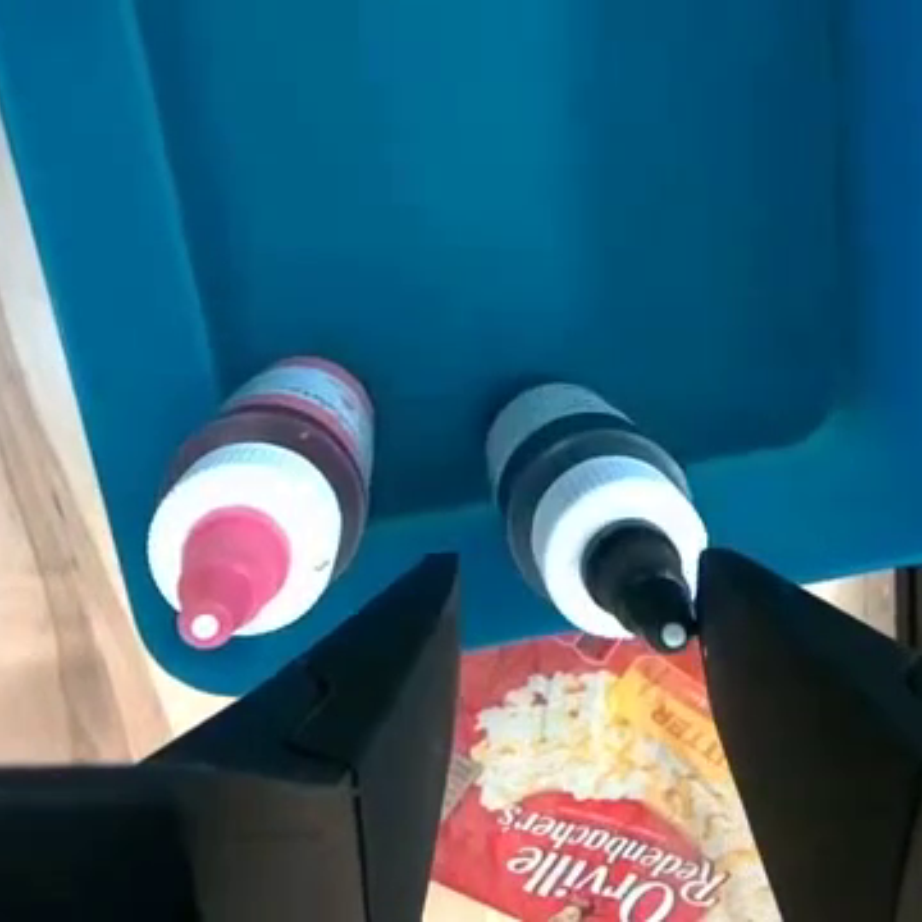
Pushing the pink cap at 247,523 in a straight line until it touches the black cap at 641,580: which way does the pink cap at 247,523 travel in the camera's view, right or left?
Right
Should a rope on the black cap at 641,580 be pulled leftwards to centre it in the frame?
Yes
Suppose the image were accidentally flipped top-to-bottom. On which side of centre would the pink cap at 247,523 then be, left or right?
Left
